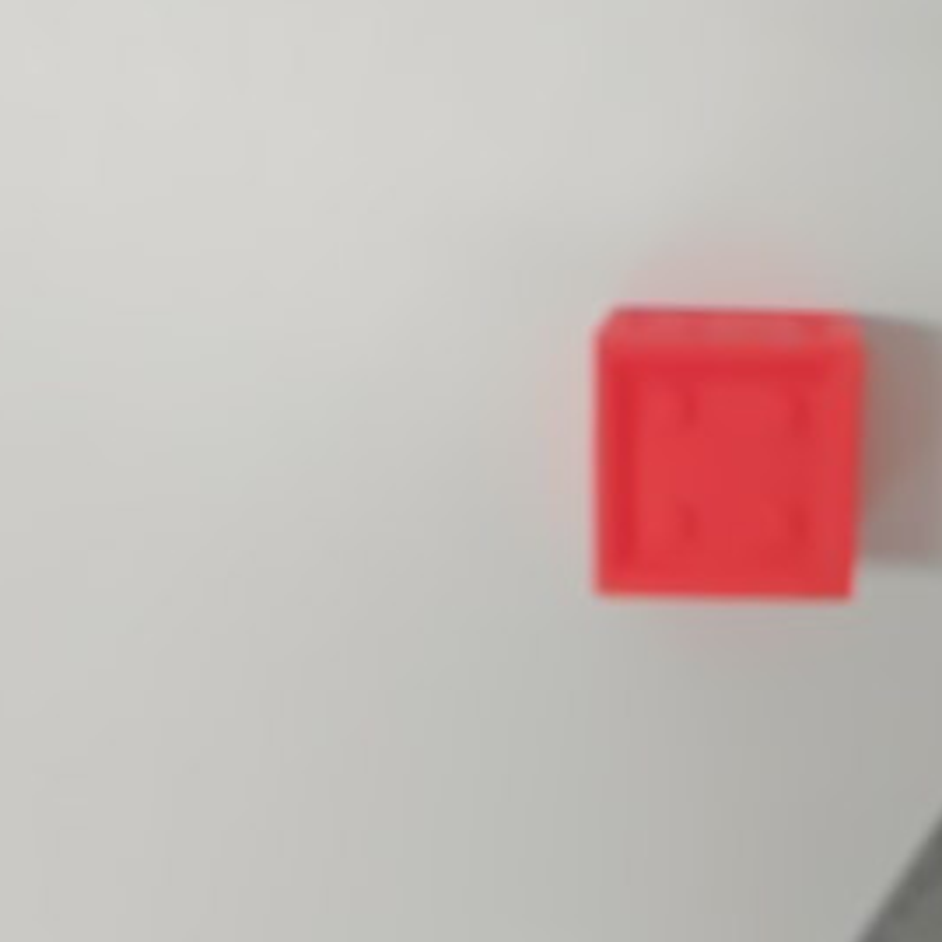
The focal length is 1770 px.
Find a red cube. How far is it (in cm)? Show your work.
Location: (723, 407)
Edges: (724, 592), (731, 312)
Span in the image = √((731 − 724)² + (592 − 312)²) = 280 px
Real span ≈ 6.1 cm
Distance from the camera = focal length × real span / span in the image = 1770 × 6.1 / 280 = 38.6 cm
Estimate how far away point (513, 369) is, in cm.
40.7
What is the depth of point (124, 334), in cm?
40.6
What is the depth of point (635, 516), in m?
0.36
